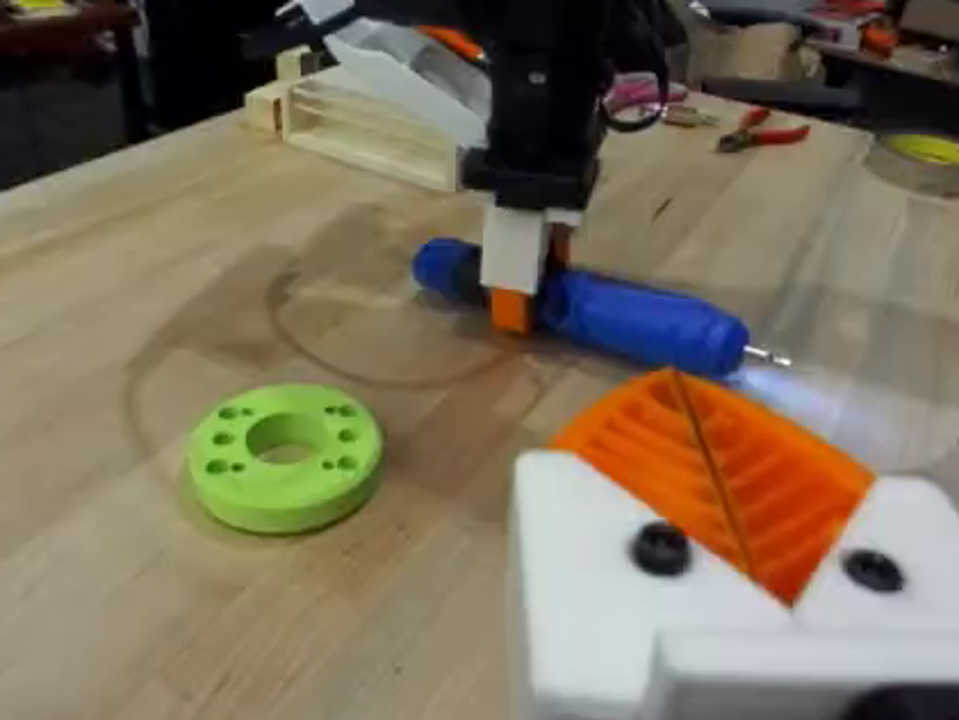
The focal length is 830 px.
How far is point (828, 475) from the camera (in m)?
0.137
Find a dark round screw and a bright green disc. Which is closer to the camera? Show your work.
Dark round screw: pixel (661, 545), depth: about 11.5 cm
Bright green disc: pixel (288, 440), depth: about 40.9 cm
Comparison: 11.5 < 40.9
Closer to the camera: dark round screw
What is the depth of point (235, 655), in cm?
31.5
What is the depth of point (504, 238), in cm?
45.8
